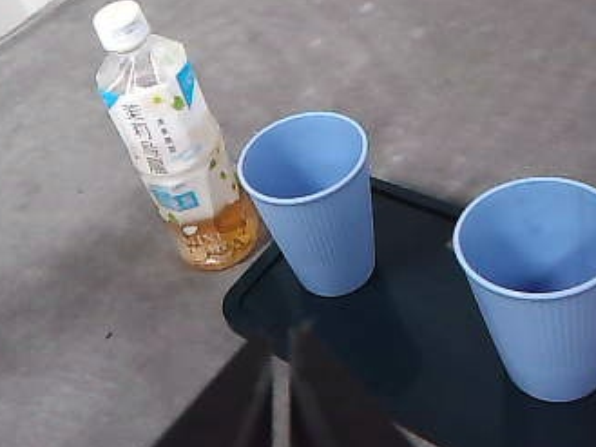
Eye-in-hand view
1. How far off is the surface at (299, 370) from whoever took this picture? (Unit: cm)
10.7 centimetres
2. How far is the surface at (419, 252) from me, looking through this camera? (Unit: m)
0.561 metres
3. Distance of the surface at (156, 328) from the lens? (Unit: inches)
22.7 inches
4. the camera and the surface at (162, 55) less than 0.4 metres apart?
No
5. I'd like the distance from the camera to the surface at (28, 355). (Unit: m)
0.588 metres
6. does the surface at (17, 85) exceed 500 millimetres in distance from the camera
Yes
